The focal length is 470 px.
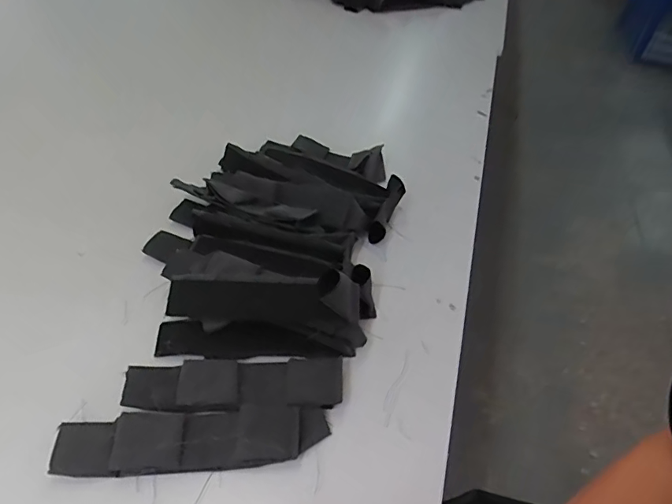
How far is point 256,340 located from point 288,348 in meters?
0.033

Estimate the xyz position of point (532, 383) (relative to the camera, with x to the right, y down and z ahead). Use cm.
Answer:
(57.7, 38.8, 137.8)

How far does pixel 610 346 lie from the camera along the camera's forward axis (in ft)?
4.474

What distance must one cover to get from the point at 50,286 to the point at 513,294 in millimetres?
1390

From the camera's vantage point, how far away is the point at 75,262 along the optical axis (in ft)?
1.793

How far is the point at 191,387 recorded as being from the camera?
1.400 feet

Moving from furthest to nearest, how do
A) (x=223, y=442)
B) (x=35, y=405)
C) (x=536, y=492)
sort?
(x=536, y=492) → (x=35, y=405) → (x=223, y=442)

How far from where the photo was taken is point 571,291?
1605mm

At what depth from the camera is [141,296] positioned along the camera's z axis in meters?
0.508

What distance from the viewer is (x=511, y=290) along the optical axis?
61.91 inches

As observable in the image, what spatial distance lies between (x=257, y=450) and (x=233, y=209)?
290 millimetres

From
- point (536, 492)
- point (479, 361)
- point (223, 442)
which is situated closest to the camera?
point (223, 442)

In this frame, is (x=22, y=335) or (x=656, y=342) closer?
(x=22, y=335)

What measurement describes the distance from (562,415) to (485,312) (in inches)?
13.94

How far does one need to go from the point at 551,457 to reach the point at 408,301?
985mm

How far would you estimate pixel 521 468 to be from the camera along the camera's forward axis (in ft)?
4.054

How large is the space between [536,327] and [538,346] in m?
0.064

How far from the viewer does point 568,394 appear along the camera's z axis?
1.363 metres

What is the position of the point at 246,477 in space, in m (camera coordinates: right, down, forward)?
(-0.074, 0.185, 0.385)

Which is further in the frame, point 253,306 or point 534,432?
point 534,432

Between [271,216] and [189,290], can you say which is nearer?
[189,290]

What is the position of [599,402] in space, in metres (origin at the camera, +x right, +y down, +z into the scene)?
(0.742, 0.422, 1.317)

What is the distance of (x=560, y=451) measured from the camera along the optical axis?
1.251 m
